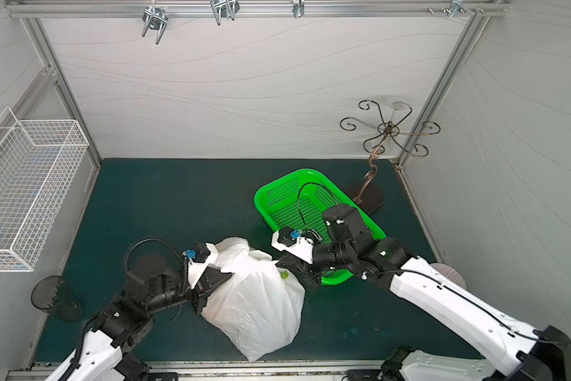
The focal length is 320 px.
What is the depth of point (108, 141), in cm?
118.0
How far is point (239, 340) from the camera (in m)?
0.771
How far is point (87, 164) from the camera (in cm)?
122.6
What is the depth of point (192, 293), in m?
0.647
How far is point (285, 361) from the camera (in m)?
0.819
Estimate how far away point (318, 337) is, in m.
0.832
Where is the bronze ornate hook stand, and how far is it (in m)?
(366, 195), 1.072 m
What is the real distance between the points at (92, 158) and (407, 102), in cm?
109.3
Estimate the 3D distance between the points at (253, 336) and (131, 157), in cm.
82.8
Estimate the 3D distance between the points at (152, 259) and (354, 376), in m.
0.568
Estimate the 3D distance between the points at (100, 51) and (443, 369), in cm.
111.3
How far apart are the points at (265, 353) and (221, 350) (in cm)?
11.5
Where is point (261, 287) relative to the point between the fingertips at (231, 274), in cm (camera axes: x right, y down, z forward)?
6.4, 2.3, -2.2
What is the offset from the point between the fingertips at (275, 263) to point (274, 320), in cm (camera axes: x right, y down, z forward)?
-0.5, 12.5, -1.8
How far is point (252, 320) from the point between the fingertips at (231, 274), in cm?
12.9
